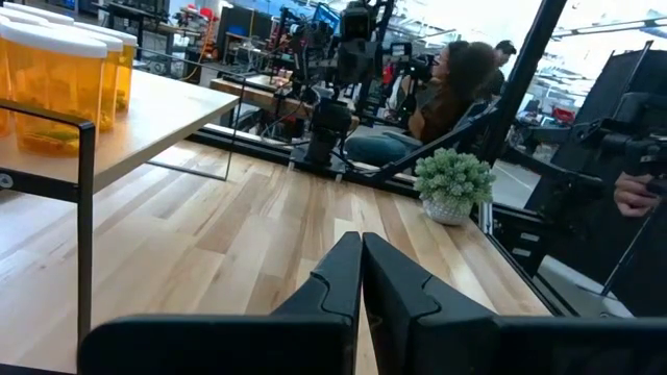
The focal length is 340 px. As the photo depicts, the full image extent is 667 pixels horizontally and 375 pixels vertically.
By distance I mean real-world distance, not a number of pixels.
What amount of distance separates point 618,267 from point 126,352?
3189 mm

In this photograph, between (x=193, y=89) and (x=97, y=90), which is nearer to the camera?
(x=97, y=90)

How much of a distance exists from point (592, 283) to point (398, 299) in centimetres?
325.8

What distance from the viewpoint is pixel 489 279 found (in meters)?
0.524

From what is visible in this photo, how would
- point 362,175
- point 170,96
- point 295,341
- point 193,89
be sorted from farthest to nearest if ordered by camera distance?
point 362,175 > point 193,89 > point 170,96 > point 295,341

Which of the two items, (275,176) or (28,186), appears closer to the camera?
(28,186)

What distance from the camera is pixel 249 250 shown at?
1.409 feet

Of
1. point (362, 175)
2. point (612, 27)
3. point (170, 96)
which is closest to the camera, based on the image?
point (170, 96)

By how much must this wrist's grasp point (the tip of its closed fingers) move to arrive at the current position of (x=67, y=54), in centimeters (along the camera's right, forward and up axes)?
(-16.2, 7.9, 9.6)

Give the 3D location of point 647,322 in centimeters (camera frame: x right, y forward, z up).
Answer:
(3.3, 3.6, -1.4)

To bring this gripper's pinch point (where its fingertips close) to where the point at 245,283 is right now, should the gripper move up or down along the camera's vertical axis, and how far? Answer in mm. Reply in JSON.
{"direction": "down", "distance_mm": 84}

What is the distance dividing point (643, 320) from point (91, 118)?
0.271 metres

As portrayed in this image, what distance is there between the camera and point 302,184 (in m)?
0.682

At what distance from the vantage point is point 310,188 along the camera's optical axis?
2.211ft

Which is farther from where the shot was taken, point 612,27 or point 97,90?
point 612,27

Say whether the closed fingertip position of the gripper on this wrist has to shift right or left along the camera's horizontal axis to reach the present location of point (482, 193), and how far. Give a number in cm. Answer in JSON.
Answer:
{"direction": "right", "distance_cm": 27.4}

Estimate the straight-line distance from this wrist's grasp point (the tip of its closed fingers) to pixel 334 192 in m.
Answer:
0.582

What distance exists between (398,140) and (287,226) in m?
0.406

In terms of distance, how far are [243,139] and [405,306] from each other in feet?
2.572

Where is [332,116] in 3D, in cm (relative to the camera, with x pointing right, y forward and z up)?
(-0.6, 71.8, 15.8)

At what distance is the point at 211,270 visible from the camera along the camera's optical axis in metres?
0.376

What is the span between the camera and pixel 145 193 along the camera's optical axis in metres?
0.488

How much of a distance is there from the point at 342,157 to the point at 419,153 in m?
0.172

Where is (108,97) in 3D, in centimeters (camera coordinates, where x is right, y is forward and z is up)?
(-16.7, 24.6, 6.8)

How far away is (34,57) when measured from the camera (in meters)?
0.188

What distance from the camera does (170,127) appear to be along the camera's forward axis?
0.310 m

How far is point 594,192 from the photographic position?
792 mm
